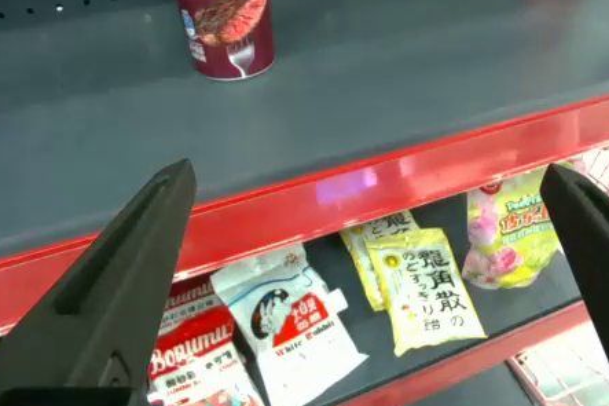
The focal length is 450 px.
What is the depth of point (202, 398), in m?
0.557
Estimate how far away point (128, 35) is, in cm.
41.4
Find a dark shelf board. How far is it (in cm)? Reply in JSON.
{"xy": [378, 106], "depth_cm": 31.6}
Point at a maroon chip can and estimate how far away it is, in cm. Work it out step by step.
Location: (217, 4)
Endpoints: (180, 12), (270, 5)
Apparent size = sqrt((270 - 180)^2 + (12 - 5)^2) = 90 px
Physical size: about 6.5 cm
Depth = focal length * physical size / apparent size = 450 * 6.5 / 90 = 32.5 cm
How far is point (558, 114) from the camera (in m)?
0.317
